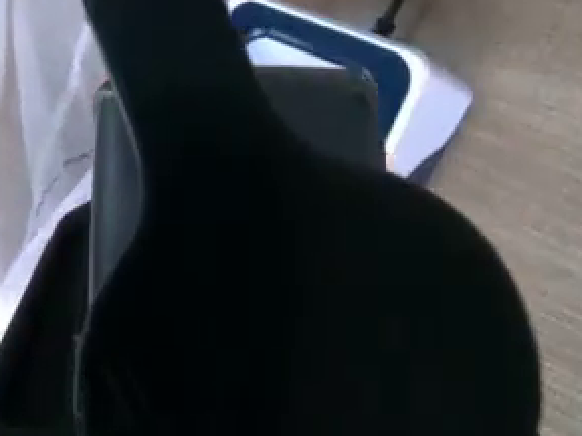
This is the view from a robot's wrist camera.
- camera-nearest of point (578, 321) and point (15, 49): point (578, 321)
